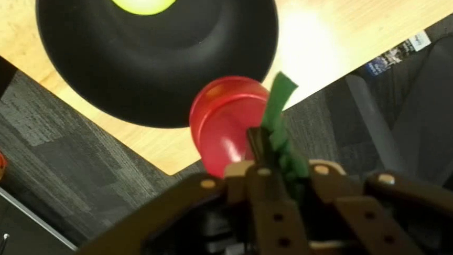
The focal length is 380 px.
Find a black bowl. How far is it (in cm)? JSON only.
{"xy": [137, 62], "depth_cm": 34.0}
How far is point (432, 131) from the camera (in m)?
1.02
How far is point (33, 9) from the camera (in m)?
0.33
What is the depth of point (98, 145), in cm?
141.7
